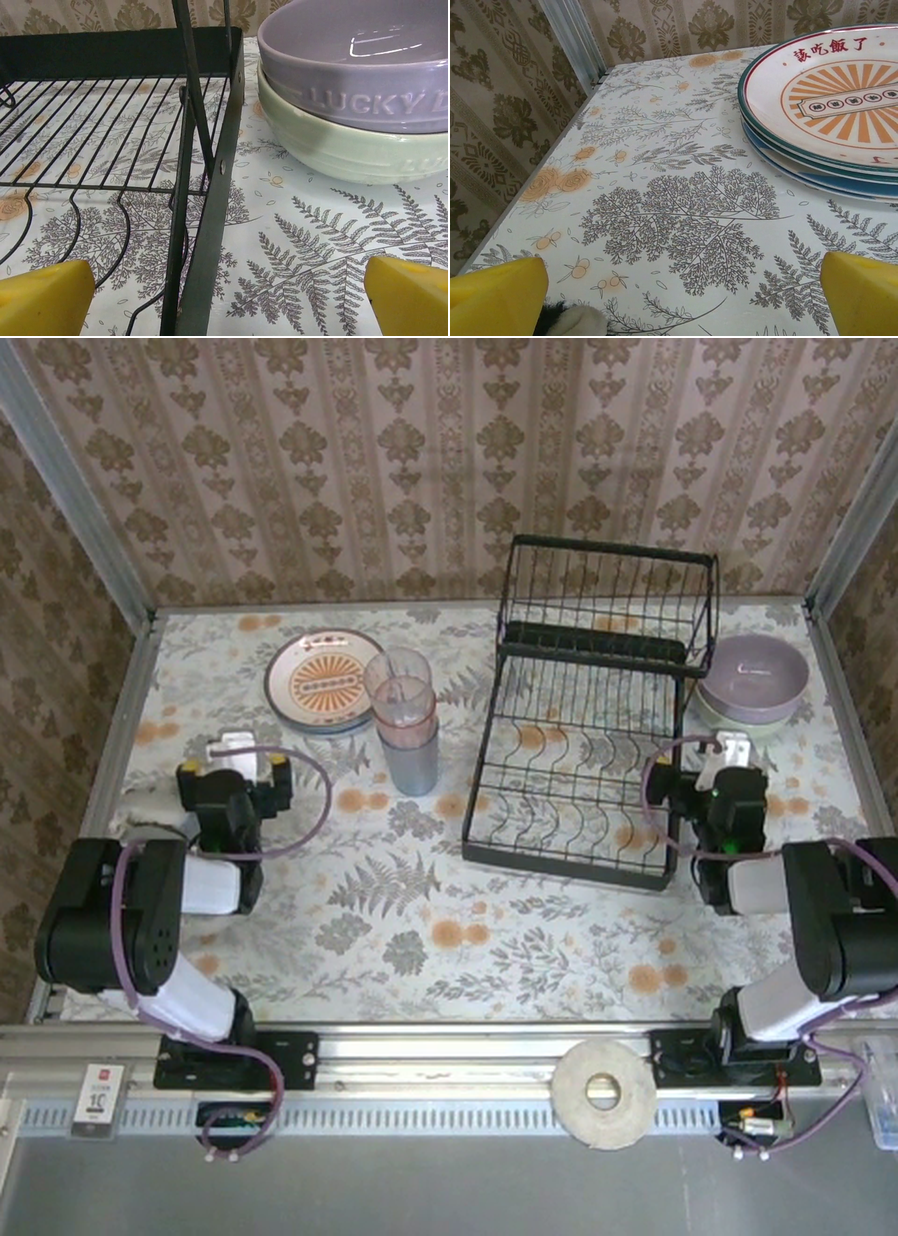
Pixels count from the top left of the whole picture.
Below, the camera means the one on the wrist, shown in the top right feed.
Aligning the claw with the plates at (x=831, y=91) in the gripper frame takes 13.3cm right and 2.9cm up.
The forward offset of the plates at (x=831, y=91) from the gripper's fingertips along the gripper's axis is 17.2cm.
